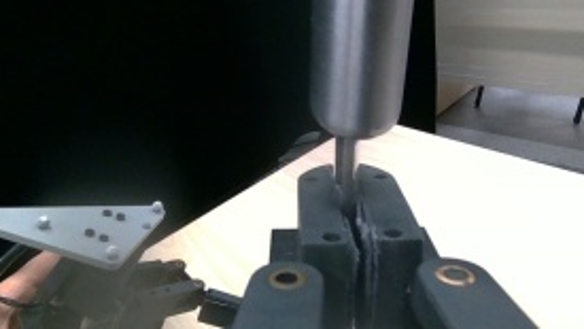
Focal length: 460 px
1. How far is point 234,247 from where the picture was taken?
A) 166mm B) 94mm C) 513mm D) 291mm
C)
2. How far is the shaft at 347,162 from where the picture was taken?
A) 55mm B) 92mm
B)
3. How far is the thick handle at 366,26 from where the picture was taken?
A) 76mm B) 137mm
A)
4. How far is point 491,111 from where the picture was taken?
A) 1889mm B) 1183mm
A)
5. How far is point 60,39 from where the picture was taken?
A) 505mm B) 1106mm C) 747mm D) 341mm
B)
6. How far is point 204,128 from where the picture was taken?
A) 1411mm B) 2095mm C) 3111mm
A)
